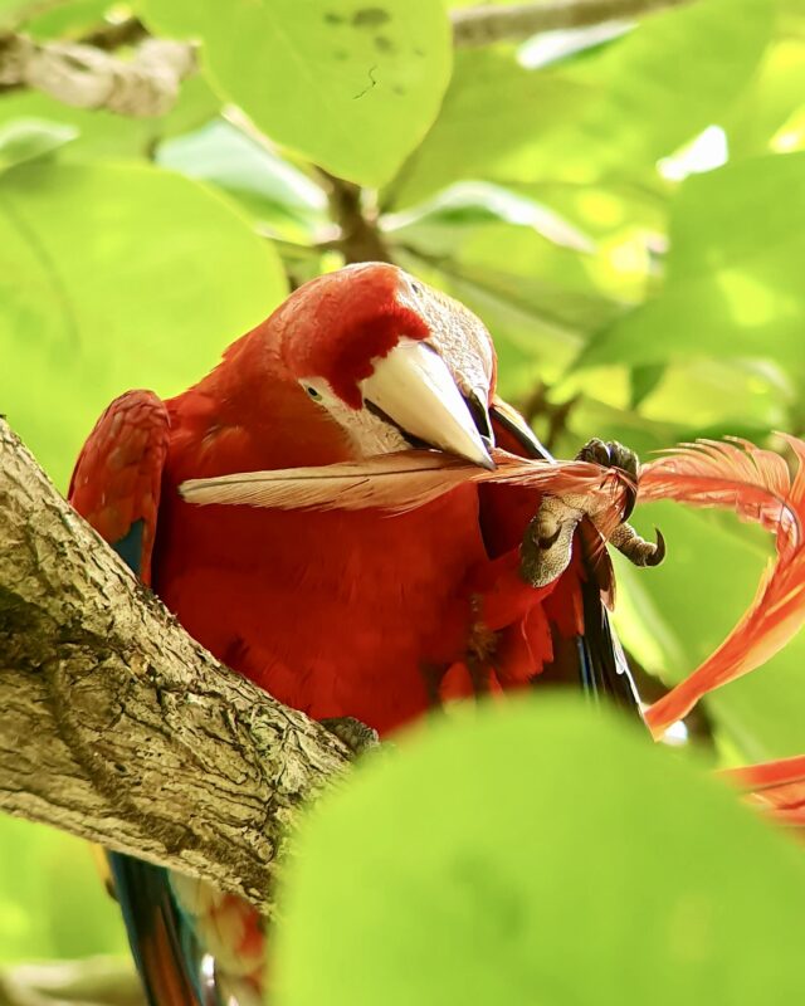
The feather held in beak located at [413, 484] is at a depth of 86 centimeters.
